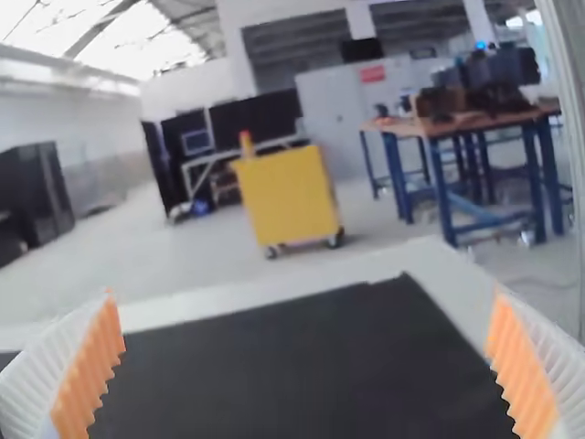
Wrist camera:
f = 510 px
In camera coordinates, point 255,403 has a depth of 0.59m.
A string stretched from point 477,187 to point 389,85 would measure 2.40m.
From the camera's viewpoint, the farther of point 415,270 and point 244,39 is point 244,39.
Point 389,85 has a depth from the camera of 5.98m.
The distance from point 519,249 to point 385,229 is 1.40m.
